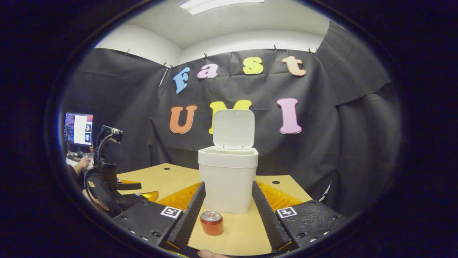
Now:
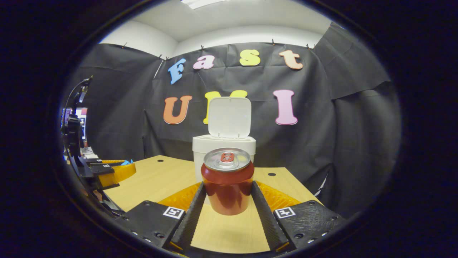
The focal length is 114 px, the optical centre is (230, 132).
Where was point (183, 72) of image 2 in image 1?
[187, 81]
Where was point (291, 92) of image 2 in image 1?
[295, 100]
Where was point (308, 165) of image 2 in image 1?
[313, 172]
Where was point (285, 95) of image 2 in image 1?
[289, 104]
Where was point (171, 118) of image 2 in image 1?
[177, 127]
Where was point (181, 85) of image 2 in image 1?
[186, 94]
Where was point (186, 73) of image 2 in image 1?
[190, 83]
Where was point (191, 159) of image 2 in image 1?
[197, 169]
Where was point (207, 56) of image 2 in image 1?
[211, 64]
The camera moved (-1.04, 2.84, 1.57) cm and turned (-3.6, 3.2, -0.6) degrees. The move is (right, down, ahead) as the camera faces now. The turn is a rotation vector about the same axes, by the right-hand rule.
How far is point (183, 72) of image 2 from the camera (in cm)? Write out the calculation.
Match in image 1: (187, 81)
Lens distortion: too large to triangulate
Depth ≈ 96.1 cm
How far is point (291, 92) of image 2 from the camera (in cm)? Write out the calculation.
Match in image 1: (295, 100)
Lens distortion: too large to triangulate
Depth ≈ 74.5 cm
